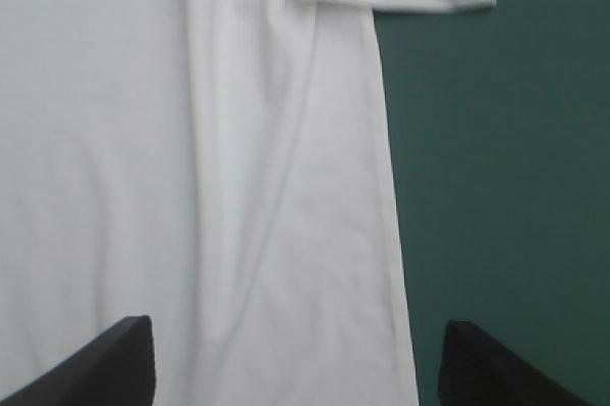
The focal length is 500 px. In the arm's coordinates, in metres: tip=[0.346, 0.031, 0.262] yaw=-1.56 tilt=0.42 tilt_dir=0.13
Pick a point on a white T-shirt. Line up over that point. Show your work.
White T-shirt: at (178, 158)
Spot straight below the gripper: (308, 292)
Offset right in the image ~ -0.083 m
Offset up in the image ~ 0.081 m
Image right, in the arm's axes = (cos(yaw), sin(yaw)) = (cos(-1.56), sin(-1.56)) = (0.011, -1.000)
Image up, in the arm's axes = (-sin(yaw), cos(yaw)) = (1.000, 0.011)
Move = offset right * image right + offset up * image up = -0.083 * (0.011, -1.000) + 0.081 * (1.000, 0.011) = (0.080, 0.084) m
Target = tip + move = (0.346, 0.031) + (0.080, 0.084) = (0.426, 0.115) m
Length of the move = sqrt(0.080**2 + 0.084**2) = 0.116 m
Lined up to begin with (within 0.02 m)? 0.116 >= 0.02, so no
